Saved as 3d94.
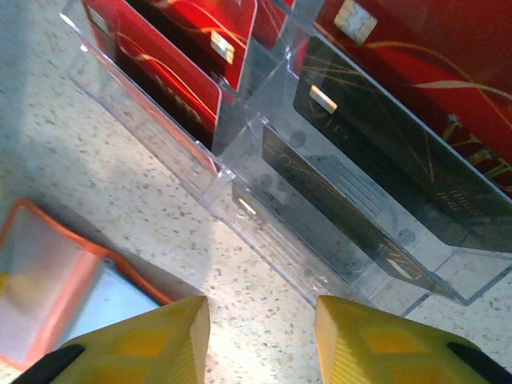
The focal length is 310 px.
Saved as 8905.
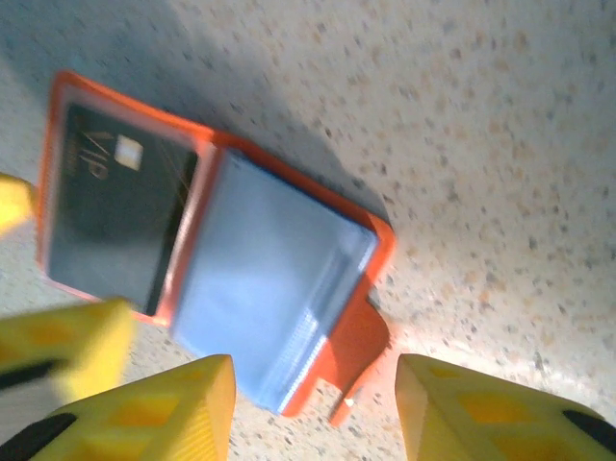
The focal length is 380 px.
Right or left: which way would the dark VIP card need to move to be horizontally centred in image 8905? right
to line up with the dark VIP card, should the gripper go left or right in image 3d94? right
